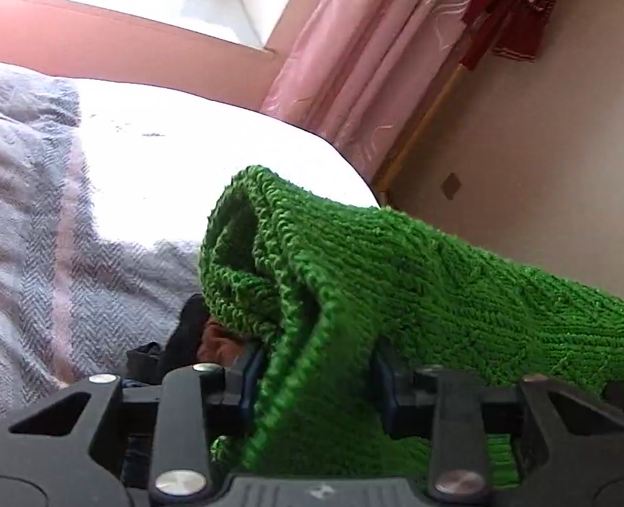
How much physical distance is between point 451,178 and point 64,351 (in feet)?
5.17

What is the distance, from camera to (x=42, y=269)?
49.9 cm

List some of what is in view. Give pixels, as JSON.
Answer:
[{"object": "folded green knitted garment", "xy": [399, 272]}]

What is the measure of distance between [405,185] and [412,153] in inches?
5.66

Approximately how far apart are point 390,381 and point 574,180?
1410 millimetres

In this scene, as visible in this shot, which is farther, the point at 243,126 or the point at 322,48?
the point at 322,48

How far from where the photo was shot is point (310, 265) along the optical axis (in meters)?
0.13

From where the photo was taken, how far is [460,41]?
4.500 ft

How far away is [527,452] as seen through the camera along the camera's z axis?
0.08 meters

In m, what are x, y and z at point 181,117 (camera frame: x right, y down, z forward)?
(-0.237, -0.243, 0.812)

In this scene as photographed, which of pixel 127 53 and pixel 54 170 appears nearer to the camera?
pixel 54 170

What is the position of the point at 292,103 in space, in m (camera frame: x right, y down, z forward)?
(-0.063, -0.468, 1.435)

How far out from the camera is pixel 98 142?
66.7 cm

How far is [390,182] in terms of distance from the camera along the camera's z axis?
1976 mm

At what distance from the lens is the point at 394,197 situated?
6.621ft

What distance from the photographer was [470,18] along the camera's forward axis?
126.3 centimetres

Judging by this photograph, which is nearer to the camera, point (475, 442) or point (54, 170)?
point (475, 442)

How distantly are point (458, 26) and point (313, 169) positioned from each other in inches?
32.95
